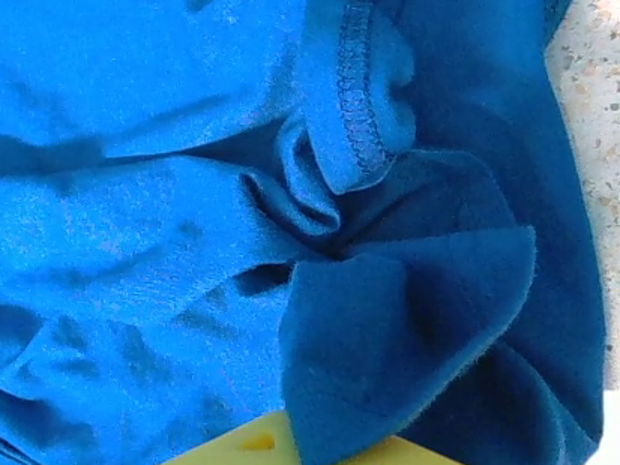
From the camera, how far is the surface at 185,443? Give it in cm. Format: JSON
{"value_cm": 21.1}
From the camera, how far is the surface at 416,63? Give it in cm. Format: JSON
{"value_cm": 16.7}
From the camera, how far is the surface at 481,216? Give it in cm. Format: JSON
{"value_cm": 15.5}
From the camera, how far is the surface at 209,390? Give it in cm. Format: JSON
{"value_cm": 20.8}
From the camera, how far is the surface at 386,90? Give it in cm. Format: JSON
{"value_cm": 14.8}
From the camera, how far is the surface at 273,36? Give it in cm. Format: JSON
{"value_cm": 18.2}
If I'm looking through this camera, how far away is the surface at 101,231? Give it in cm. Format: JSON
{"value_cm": 20.7}
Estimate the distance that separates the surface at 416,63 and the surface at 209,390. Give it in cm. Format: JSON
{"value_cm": 13.0}
